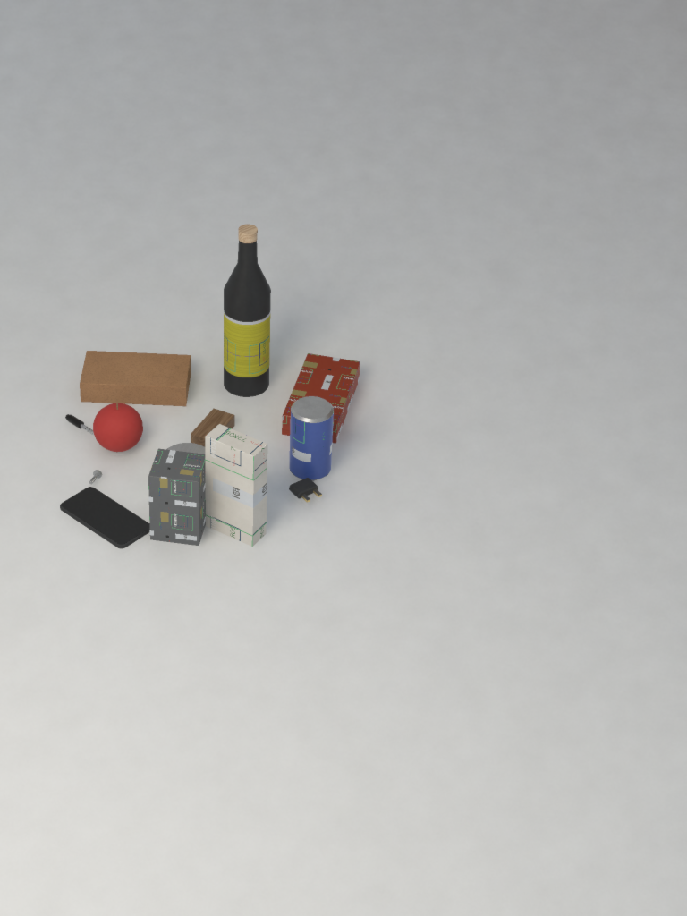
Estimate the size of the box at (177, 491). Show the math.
True size: about 13.9 cm
Edge pixels: (177, 451), (177, 542)
Apparent size = 542 - 451 = 91 px
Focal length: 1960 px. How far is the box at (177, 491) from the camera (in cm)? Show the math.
Depth = focal length * true size / apparent size = 1960 * 13.9 / 91 = 299.4 cm
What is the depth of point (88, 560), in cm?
291.3
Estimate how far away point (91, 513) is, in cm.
298.4
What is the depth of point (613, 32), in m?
4.36
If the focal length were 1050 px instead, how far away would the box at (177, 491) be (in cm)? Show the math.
Depth = focal length * true size / apparent size = 1050 * 13.9 / 91 = 160.4 cm
